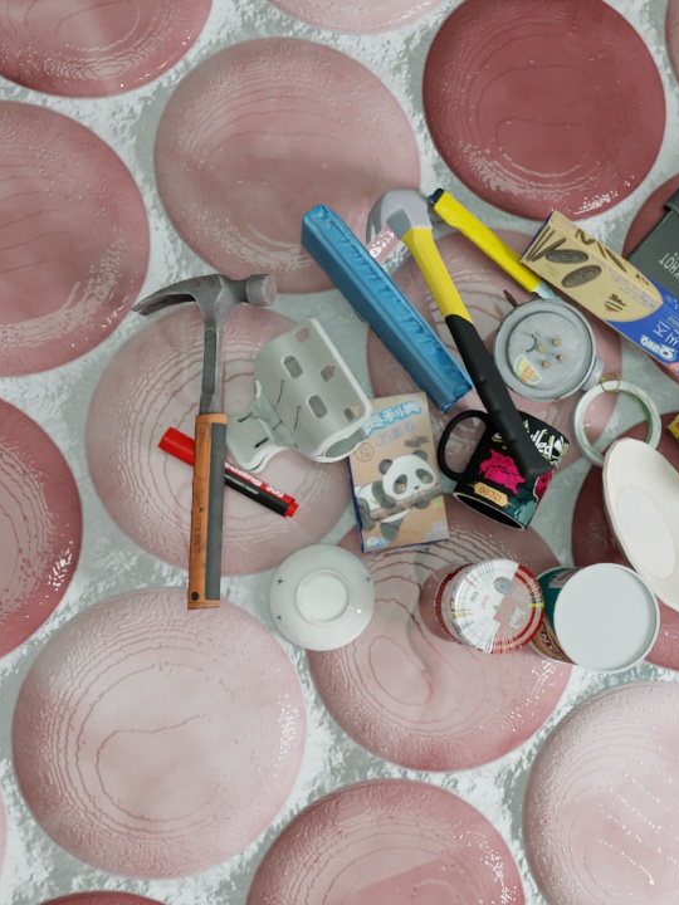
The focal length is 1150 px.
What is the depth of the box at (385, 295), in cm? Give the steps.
Opposite edges: (307, 213), (459, 401)
True span across the view ~ 23.8 cm
Span in pixels = sqrt((459 - 307)**2 + (401 - 213)**2) = 242 px
Depth = focal length * true span / span in pixels = 1150 * 23.8 / 242 = 113.1 cm
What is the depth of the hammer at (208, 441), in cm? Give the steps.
Opposite edges: (252, 274), (191, 609)
True span across the view ~ 31.9 cm
Span in pixels = sqrt((252 - 191)**2 + (609 - 274)**2) = 341 px
Depth = focal length * true span / span in pixels = 1150 * 31.9 / 341 = 107.6 cm
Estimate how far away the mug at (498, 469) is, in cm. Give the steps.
Opposite edges: (441, 432), (549, 486)
True span across the view ~ 11.9 cm
Span in pixels = sqrt((549 - 441)**2 + (486 - 432)**2) = 121 px
Depth = focal length * true span / span in pixels = 1150 * 11.9 / 121 = 113.1 cm
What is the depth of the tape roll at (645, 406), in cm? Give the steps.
Opposite edges: (572, 423), (661, 423)
True span across the view ~ 9.2 cm
Span in pixels = 661 - 572 = 89 px
Depth = focal length * true span / span in pixels = 1150 * 9.2 / 89 = 118.9 cm
